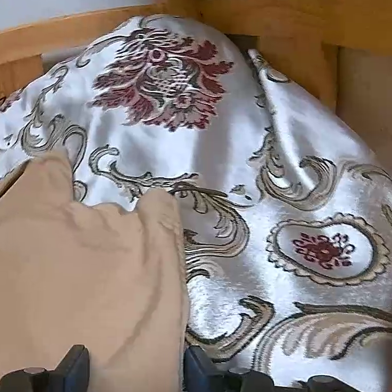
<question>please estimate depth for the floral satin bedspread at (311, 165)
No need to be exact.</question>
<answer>Approx. 11 in.</answer>
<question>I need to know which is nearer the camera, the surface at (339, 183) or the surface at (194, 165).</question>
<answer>The surface at (339, 183).</answer>
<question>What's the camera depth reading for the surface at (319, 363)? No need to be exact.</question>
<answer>Approx. 5 in.</answer>
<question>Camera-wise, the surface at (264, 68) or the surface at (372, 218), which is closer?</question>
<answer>The surface at (372, 218).</answer>
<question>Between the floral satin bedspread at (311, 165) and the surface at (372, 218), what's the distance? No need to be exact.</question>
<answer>Approx. 3 in.</answer>
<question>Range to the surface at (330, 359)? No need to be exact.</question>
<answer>Approx. 5 in.</answer>
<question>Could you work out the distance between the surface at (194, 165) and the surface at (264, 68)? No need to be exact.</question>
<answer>Approx. 6 in.</answer>
